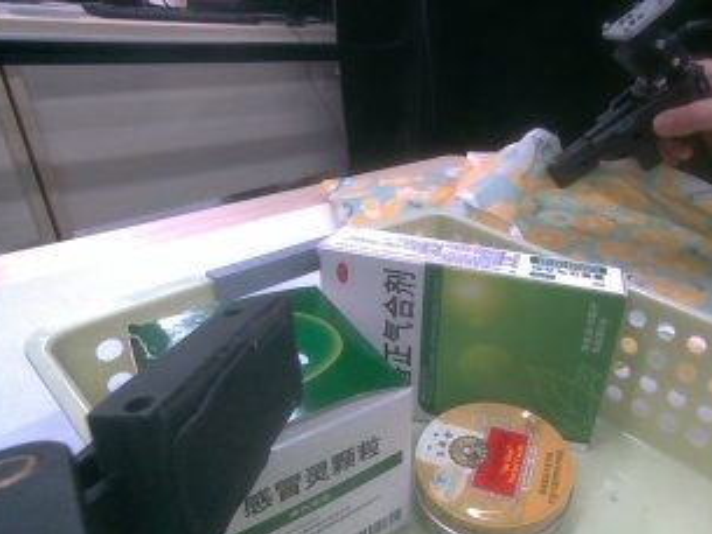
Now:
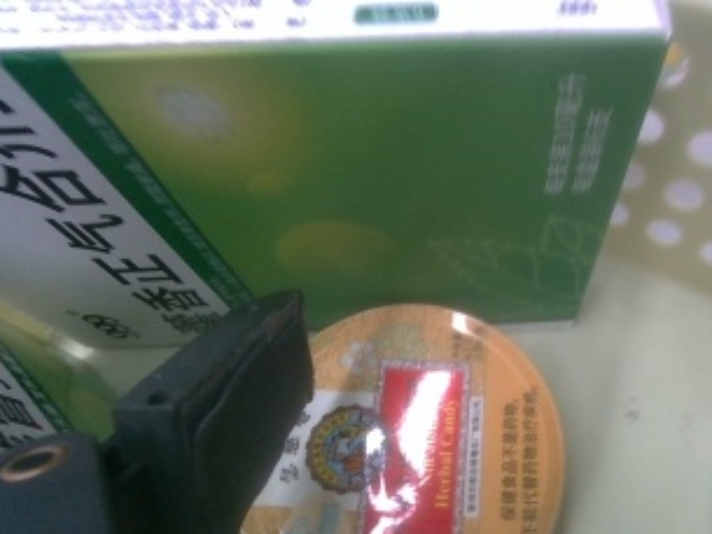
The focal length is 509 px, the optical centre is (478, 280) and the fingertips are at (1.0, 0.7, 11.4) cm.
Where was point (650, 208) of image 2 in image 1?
[632, 392]
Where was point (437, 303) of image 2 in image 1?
[520, 409]
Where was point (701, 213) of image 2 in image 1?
[657, 395]
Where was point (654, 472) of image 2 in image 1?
[624, 528]
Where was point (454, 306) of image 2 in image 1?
[527, 414]
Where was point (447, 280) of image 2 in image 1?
[529, 394]
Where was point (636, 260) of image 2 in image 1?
[627, 426]
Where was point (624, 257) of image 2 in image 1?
[621, 424]
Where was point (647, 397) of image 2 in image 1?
[624, 493]
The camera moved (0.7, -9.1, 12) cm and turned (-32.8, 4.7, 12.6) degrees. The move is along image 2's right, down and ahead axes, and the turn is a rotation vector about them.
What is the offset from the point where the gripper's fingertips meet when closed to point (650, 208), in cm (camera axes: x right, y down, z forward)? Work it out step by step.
Match in image 1: (632, 392)
Lens distortion: small
With the camera's turn undone = (632, 392) rotated by (32.8, -4.7, -12.6) degrees = (582, 59)
Shift in y = 59 − 208 = -149 px
Pixels from centre = 59 − 280 = -221 px
Depth = (focal length × move down − pixels from centre × move ahead) ÷ shift = (509 × (-9.1) − (-221) × 12) ÷ (-149) = (-4631.9 − (-2652)) ÷ (-149) = -1979.9 ÷ (-149) = 13.3 cm
Right of the camera = (x − centre x) × depth ÷ focal length = (650 − 478) × 13.3 ÷ 509 = 4.5 cm
Down from the camera = (y − centre y) × depth ÷ focal length = (208 − 280) × 13.3 ÷ 509 = -1.9 cm
From the fingertips = (right, down, depth) − fingertips = (4.5, -1.9, 13.3) − (1.0, 0.7, 11.4) = (3.5, -2.6, 1.9) cm
Between the fingers? no
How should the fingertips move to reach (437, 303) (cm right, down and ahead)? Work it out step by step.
Match in image 1: (520, 409)
Lens distortion: small
With the camera's turn undone = (520, 409) rotated by (32.8, -4.7, -12.6) degrees = (472, 103)
Shift in y = 103 − 303 = -200 px
Pixels from centre = 103 − 280 = -177 px
Depth = (focal length × move down − pixels from centre × move ahead) ÷ shift = (509 × (-9.1) − (-177) × 12) ÷ (-200) = (-4631.9 − (-2124)) ÷ (-200) = -2507.9 ÷ (-200) = 12.5 cm
Right of the camera = (x − centre x) × depth ÷ focal length = (437 − 478) × 12.5 ÷ 509 = -1.0 cm
Down from the camera = (y − centre y) × depth ÷ focal length = (303 − 280) × 12.5 ÷ 509 = 0.6 cm
From the fingertips = (right, down, depth) − fingertips = (-1.0, 0.6, 12.5) − (1.0, 0.7, 11.4) = (-2.0, -0.1, 1.1) cm
Between the fingers? maybe
